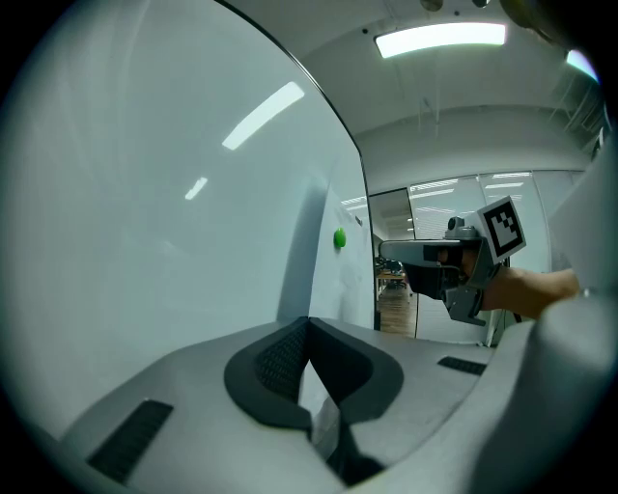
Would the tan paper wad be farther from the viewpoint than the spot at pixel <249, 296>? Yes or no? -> not visible
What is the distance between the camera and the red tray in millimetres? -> not in frame
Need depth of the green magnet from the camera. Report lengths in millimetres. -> 203 mm
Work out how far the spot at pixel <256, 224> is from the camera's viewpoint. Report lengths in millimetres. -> 100 mm
